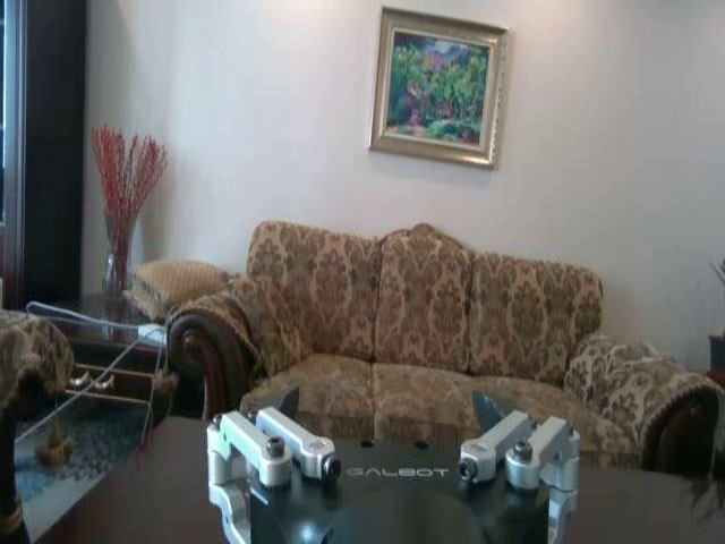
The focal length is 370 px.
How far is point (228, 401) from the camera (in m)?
1.435
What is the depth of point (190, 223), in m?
2.275
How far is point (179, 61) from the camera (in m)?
2.234
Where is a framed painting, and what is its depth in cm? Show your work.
Position in the image: (438, 87)
Endpoints: (376, 81), (503, 94)
Size in the image = √((503 - 376)² + (94 - 81)²) = 128 px
Physical size ≈ 77.7 cm
Distance = focal length × physical size / size in the image = 370 × 77.7 / 128 = 224.6 cm
